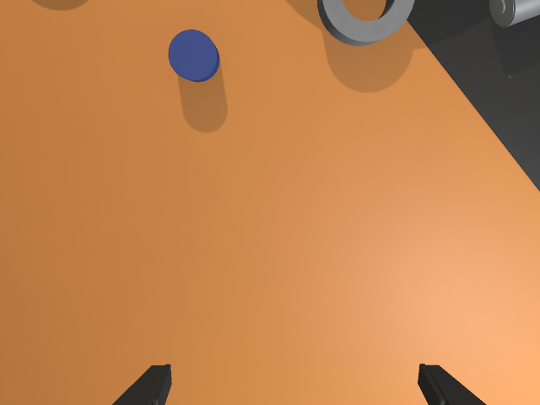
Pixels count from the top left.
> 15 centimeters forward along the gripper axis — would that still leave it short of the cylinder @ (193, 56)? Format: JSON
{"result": false}
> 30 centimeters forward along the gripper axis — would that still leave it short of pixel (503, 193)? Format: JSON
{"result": false}
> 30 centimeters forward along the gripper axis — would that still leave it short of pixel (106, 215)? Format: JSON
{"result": false}
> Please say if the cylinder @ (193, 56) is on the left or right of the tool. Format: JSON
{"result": "left"}
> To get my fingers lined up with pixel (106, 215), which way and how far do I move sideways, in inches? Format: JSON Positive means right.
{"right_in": -4.8}
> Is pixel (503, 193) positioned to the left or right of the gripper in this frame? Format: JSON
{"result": "right"}
